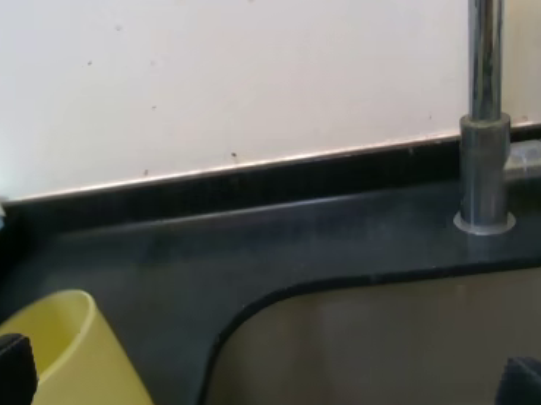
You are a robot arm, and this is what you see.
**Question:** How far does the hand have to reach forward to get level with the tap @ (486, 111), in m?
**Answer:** 0.293m.

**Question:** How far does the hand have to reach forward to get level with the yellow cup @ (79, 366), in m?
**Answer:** 0.099m.

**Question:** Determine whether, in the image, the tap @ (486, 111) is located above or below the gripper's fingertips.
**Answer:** Above.

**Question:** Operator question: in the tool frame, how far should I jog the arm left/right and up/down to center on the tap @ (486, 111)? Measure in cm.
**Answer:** Right: 16.5cm, down: 3.6cm.

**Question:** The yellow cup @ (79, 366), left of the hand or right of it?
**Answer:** Left.

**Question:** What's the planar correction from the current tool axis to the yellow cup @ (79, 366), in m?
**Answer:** Left: 0.095m, down: 0.107m.

